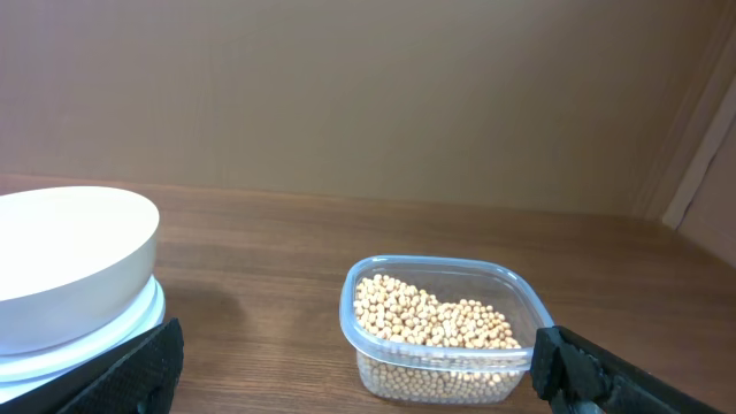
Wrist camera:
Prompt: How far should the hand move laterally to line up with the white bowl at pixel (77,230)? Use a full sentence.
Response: The arm's lateral step to align the jaws with the white bowl at pixel (77,230) is 10.7 inches left.

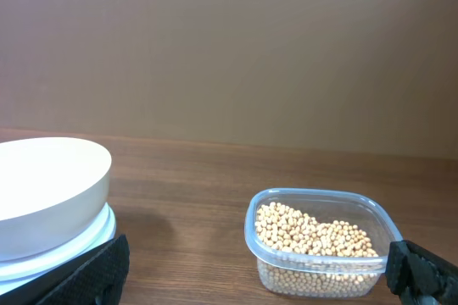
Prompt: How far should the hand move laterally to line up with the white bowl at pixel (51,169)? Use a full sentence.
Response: The arm's lateral step to align the jaws with the white bowl at pixel (51,169) is 10.7 inches left.

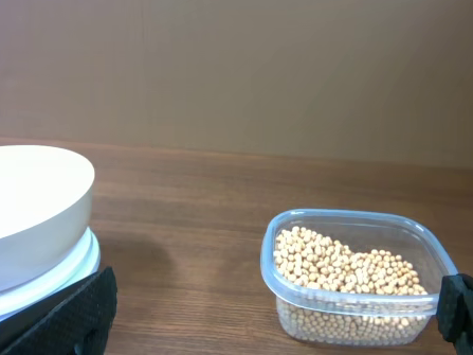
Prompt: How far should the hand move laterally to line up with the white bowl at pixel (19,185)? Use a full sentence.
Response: The arm's lateral step to align the jaws with the white bowl at pixel (19,185) is 10.7 inches left.

